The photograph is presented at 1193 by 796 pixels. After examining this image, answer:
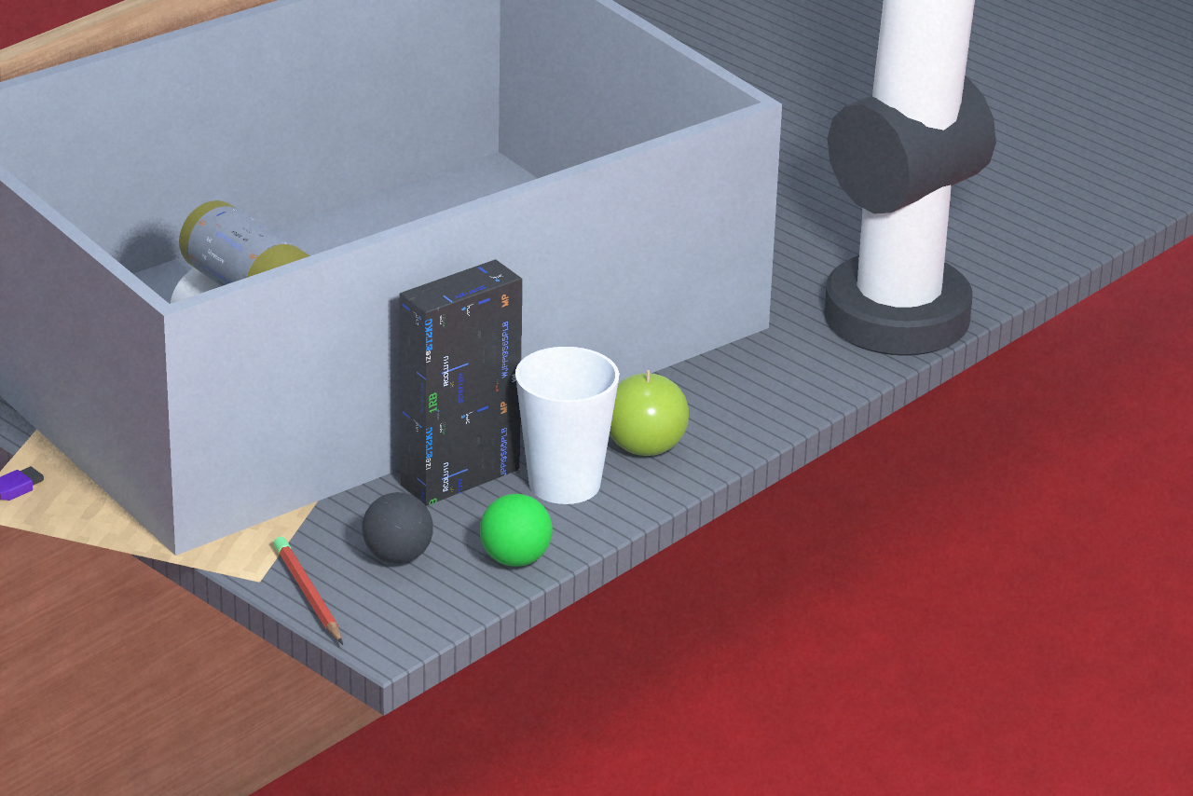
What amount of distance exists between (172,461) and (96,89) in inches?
17.08

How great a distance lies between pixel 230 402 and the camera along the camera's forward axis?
2.73 meters

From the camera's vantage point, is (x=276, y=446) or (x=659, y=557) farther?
(x=659, y=557)

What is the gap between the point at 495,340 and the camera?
2797 millimetres

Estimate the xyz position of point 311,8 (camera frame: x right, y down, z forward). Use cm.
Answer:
(-25.1, -34.3, 311.1)

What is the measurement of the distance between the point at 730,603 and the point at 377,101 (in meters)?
1.24

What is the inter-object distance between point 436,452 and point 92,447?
27.8 centimetres

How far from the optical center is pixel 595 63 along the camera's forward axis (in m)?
3.15

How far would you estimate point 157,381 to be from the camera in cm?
269.6

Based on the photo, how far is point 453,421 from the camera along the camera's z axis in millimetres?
2809

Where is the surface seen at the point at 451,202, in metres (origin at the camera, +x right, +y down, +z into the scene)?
(-0.133, -0.179, 3.244)

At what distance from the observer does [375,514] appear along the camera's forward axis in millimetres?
2740

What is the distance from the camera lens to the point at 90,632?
3643mm

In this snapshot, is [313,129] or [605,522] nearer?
[605,522]

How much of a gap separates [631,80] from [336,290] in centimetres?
47.3

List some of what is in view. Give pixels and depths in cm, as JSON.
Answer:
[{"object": "box", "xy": [459, 381], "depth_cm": 279.3}]

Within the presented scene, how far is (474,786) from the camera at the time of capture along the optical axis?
397.2 cm

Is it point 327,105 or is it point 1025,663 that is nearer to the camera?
point 327,105
